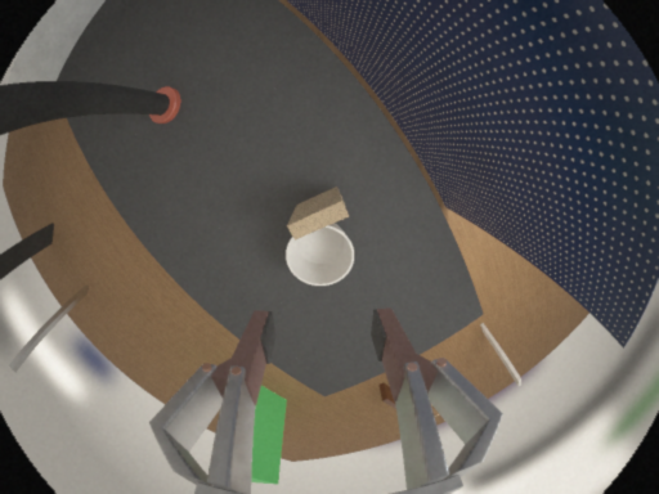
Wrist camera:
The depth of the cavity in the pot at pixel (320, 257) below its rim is 0.069 metres.
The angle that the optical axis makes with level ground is 66 deg.
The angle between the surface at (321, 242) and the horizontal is 0 deg.
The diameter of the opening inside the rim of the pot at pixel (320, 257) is 0.128 metres.
